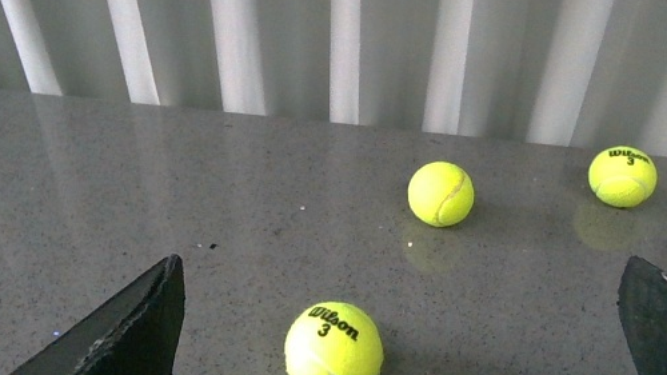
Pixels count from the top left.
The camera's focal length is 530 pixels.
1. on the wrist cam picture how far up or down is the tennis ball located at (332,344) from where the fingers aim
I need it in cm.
20.3 cm down
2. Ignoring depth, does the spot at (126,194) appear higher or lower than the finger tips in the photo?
higher
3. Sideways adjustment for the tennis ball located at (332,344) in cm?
1.9 cm to the left
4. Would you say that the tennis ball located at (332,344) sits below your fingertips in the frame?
yes
